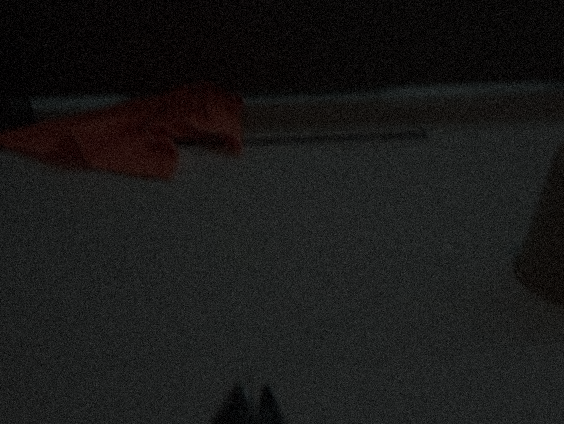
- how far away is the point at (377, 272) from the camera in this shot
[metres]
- 0.385 metres
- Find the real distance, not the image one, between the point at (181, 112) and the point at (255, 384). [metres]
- 0.400 metres
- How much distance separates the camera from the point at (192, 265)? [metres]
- 0.399 metres
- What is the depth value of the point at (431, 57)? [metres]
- 0.681 metres
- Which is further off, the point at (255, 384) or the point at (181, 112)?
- the point at (181, 112)
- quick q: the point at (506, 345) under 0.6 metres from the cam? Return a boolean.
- true
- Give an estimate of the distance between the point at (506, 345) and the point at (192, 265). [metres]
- 0.221 metres
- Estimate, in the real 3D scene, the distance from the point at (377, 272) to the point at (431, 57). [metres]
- 0.404 metres
